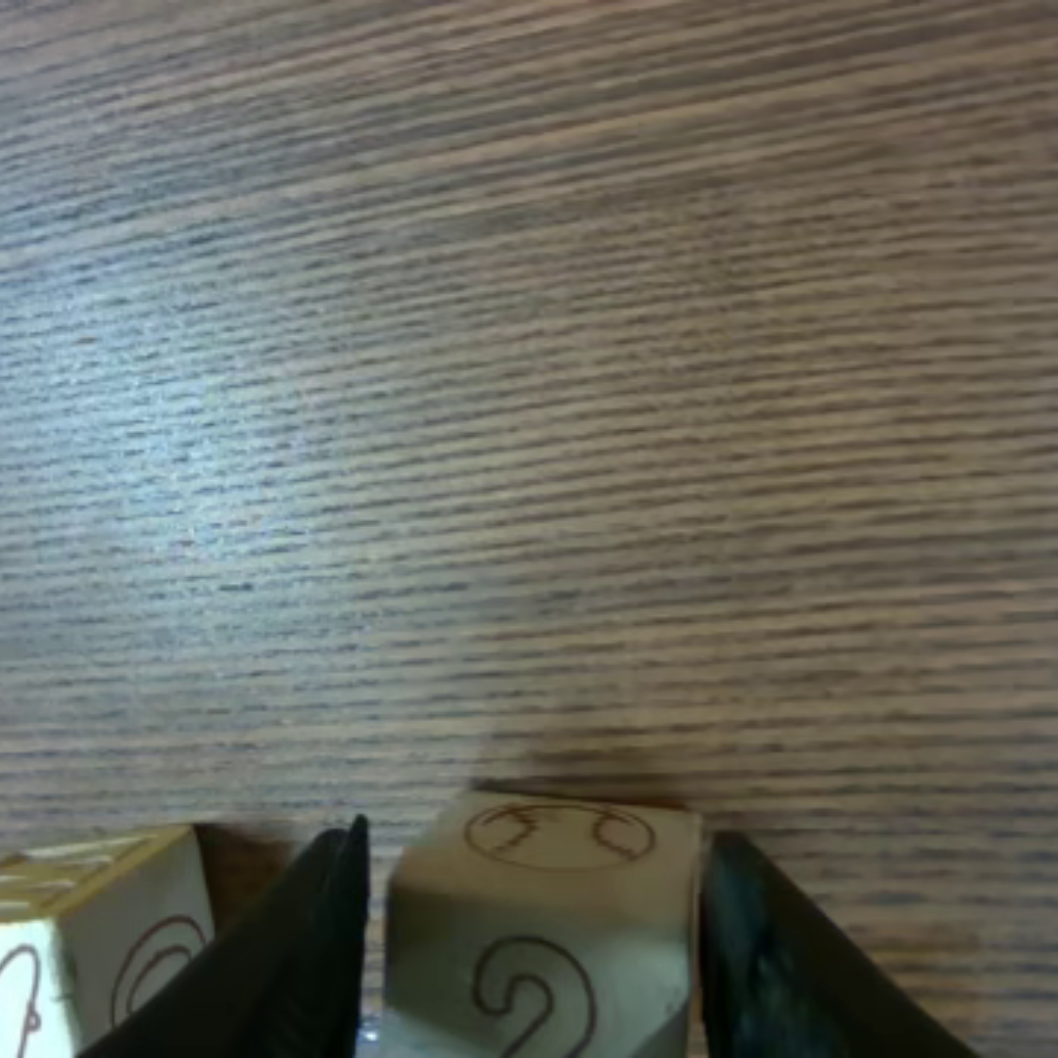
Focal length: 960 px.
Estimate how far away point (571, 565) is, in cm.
11.8
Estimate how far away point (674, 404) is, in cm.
11.5
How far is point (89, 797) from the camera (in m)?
0.133
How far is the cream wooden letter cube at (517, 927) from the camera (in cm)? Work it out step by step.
Real span: about 2.8 cm
Endpoints: (387, 922), (693, 936)
Span in pixels = sqrt((693 - 387)^2 + (936 - 922)^2) = 306 px
Depth = focal length * real span / span in pixels = 960 * 2.8 / 306 = 8.8 cm
